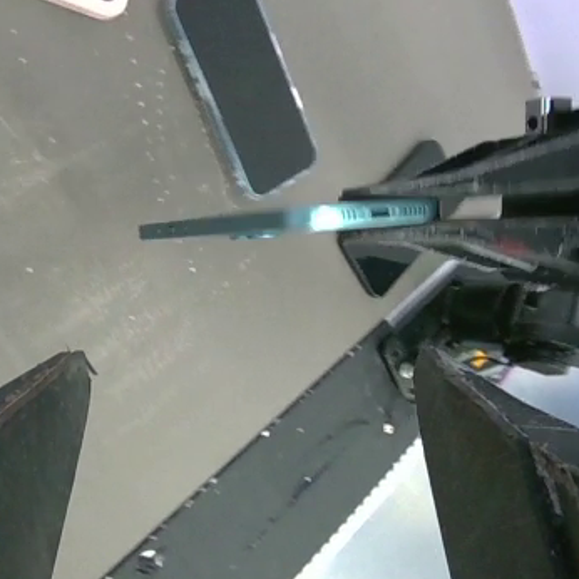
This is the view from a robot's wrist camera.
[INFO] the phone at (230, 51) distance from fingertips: 35 centimeters
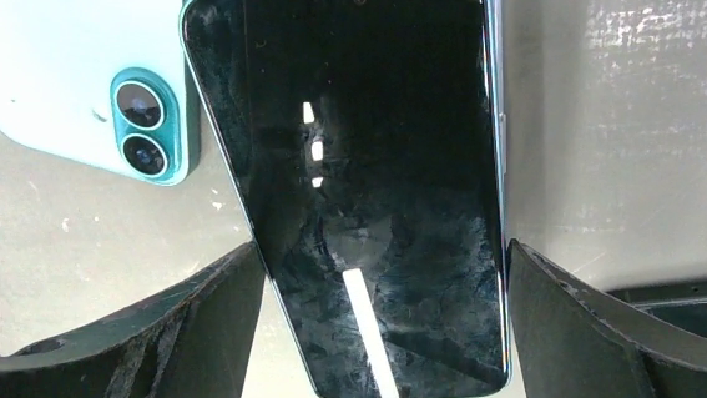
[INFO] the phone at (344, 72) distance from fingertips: 6 centimeters
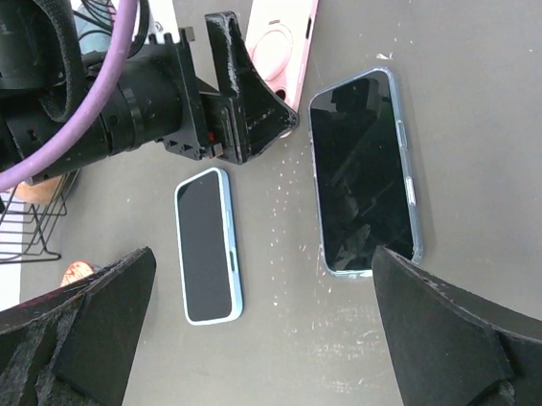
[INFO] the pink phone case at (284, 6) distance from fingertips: 28 centimeters
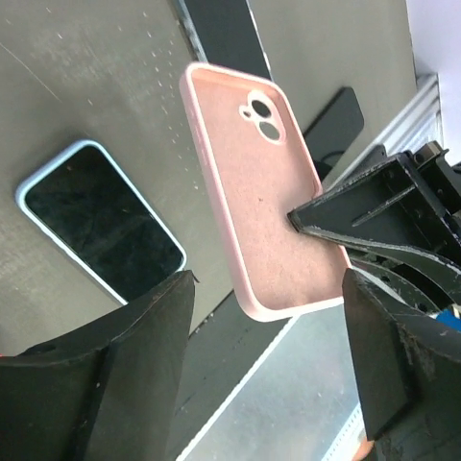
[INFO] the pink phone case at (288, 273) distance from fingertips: 5 centimeters
